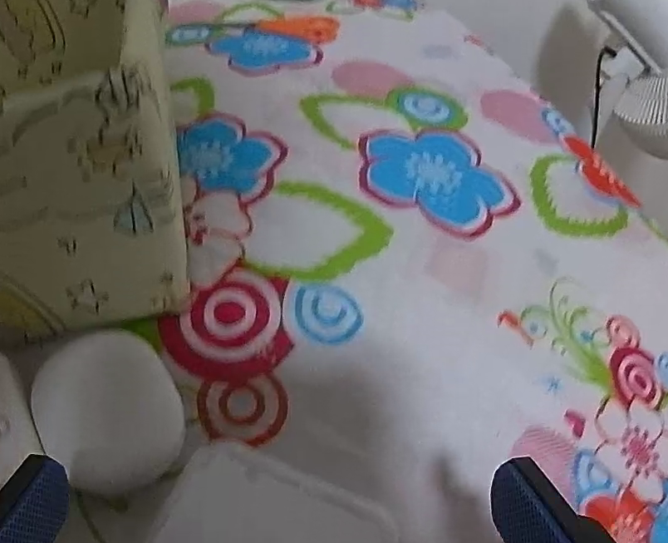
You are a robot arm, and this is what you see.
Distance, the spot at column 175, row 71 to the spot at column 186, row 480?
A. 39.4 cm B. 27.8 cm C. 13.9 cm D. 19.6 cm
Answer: B
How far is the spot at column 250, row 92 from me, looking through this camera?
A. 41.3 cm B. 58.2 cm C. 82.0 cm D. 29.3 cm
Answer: D
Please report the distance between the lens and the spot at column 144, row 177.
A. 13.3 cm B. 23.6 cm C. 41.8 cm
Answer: A
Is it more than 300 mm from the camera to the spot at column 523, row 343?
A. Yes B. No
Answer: B
